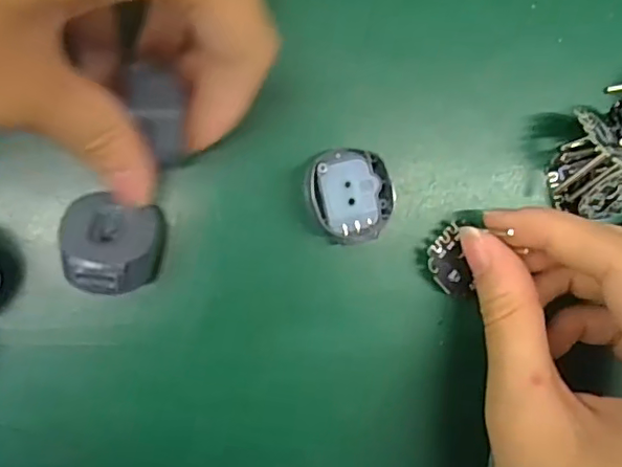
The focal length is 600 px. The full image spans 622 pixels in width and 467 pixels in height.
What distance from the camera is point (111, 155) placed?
0.15 m

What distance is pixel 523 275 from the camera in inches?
6.82

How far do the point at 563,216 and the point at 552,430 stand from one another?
0.06m

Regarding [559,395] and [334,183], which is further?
[334,183]

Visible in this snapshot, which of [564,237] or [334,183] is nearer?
[564,237]

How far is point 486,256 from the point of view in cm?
17.6

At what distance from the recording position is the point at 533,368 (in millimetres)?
163

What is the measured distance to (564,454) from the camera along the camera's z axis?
0.15 meters

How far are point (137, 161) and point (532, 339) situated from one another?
0.12 metres

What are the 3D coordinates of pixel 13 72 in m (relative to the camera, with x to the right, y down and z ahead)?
(-0.055, -0.030, 0.112)

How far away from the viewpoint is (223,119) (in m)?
0.16

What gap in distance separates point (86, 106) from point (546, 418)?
0.14 meters

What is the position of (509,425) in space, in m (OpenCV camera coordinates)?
(0.054, 0.053, 0.161)

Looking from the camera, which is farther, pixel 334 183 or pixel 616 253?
pixel 334 183

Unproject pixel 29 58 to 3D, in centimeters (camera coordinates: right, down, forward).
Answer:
(-5.3, -3.3, 11.4)

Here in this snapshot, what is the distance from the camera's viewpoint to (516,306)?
16.9cm

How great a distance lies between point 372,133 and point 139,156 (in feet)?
1.03

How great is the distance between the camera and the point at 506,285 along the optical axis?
6.77 inches

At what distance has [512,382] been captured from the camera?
0.16 m

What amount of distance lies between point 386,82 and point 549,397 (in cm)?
32.6
